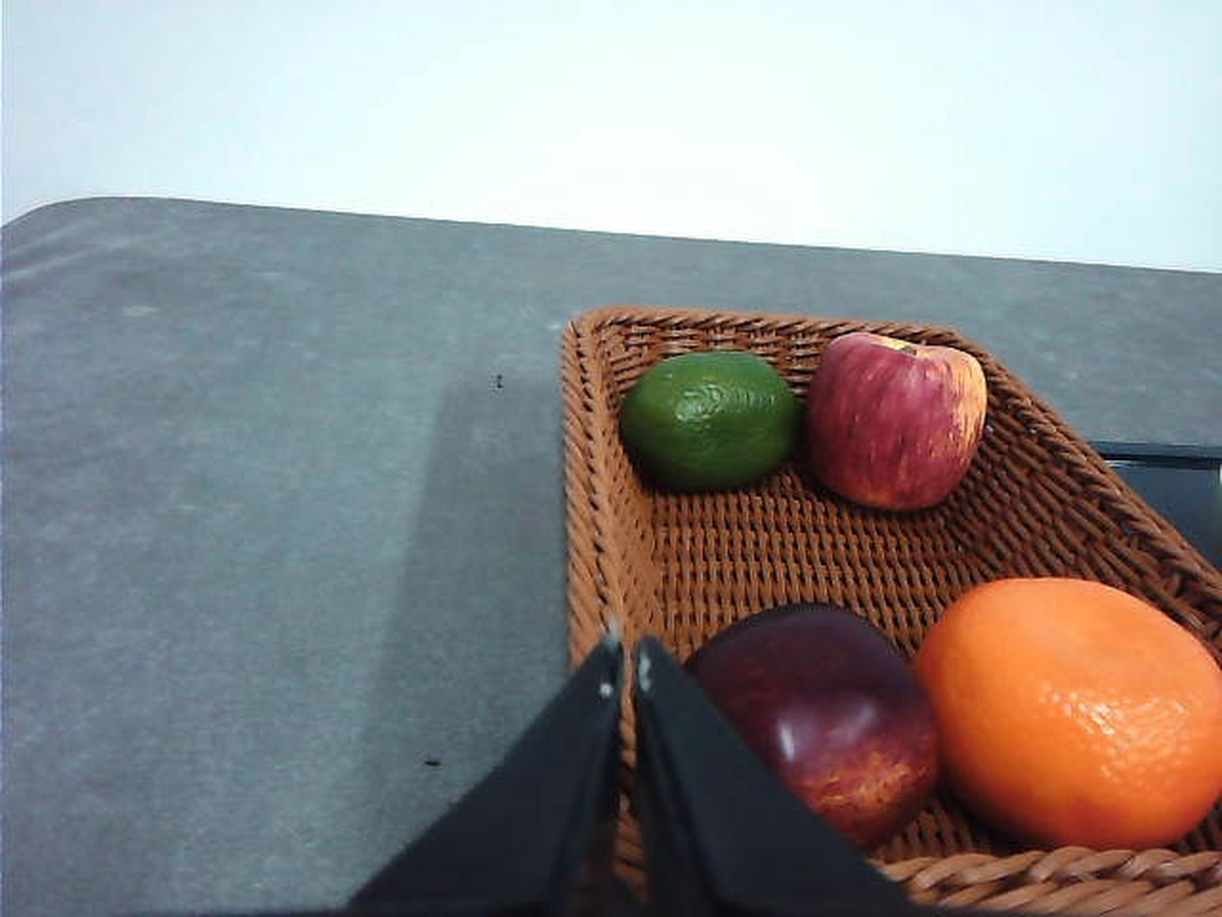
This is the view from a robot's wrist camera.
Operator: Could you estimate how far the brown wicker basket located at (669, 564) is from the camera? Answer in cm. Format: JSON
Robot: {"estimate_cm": 32.6}
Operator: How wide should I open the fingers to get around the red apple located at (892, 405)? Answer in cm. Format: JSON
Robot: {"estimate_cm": 6.8}
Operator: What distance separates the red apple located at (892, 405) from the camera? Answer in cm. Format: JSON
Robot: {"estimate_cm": 33.4}
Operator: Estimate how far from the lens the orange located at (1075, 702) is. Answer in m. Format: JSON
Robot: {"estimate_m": 0.208}
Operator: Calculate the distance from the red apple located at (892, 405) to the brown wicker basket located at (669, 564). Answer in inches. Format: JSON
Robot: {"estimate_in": 4.1}
